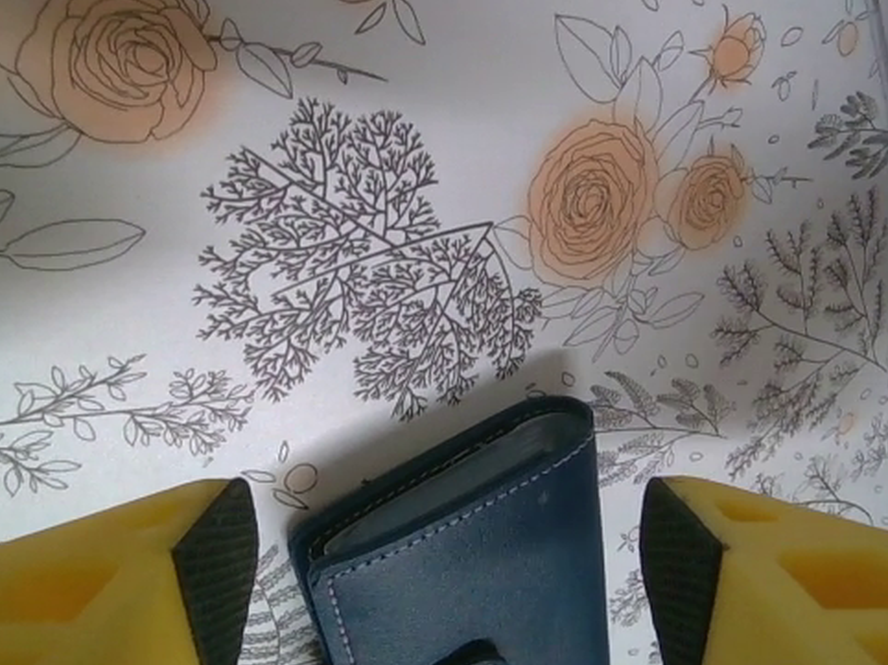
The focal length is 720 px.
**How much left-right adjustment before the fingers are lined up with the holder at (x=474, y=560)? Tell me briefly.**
It comes to 0.7 cm to the right.

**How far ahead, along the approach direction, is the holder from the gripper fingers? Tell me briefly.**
Around 4.2 cm forward.

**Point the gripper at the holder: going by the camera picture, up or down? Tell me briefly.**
Down.

